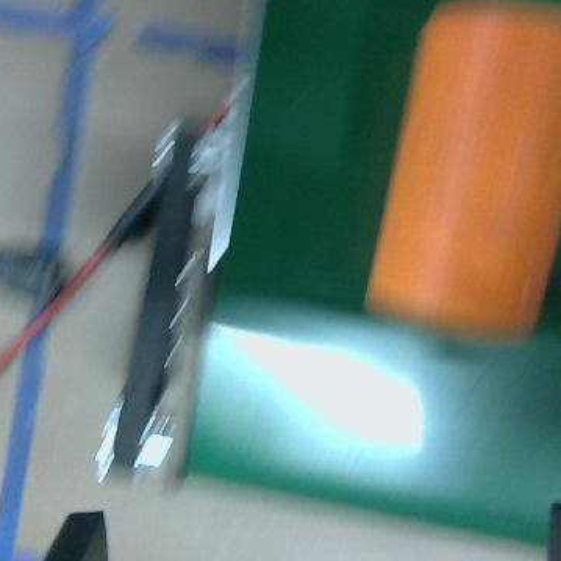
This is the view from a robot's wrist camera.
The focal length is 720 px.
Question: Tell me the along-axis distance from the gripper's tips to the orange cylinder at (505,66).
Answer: Approx. 4.0 centimeters

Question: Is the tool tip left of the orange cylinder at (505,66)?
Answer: Yes

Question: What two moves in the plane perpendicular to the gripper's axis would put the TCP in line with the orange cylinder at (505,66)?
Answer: Right: 4.9 centimeters; up: 10.5 centimeters

